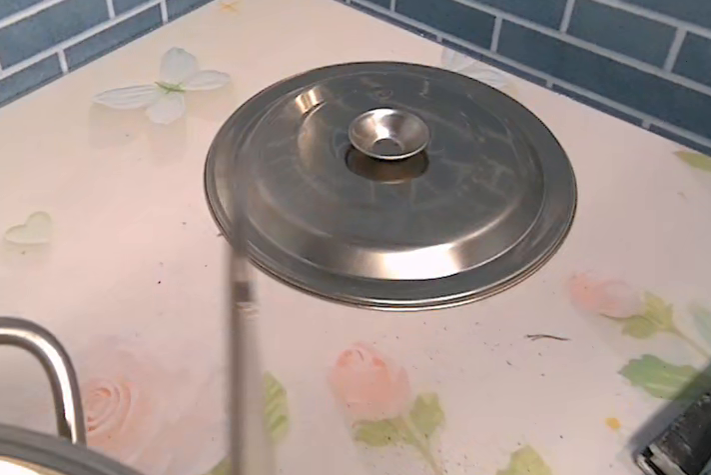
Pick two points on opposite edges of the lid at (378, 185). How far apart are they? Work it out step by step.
Actual span ≈ 25.6 cm
Opposite edges: (205, 185), (574, 185)
Apparent span = 574 − 205 = 369 px
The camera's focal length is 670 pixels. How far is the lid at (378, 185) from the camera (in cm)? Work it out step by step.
Depth = focal length × actual span ÷ apparent span = 670 × 25.6 ÷ 369 = 46.5 cm
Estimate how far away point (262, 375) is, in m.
0.376
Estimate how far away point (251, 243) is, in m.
0.437
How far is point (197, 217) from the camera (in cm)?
46.6
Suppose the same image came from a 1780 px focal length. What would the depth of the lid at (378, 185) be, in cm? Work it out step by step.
Depth = focal length × actual span ÷ apparent span = 1780 × 25.6 ÷ 369 = 123.5 cm
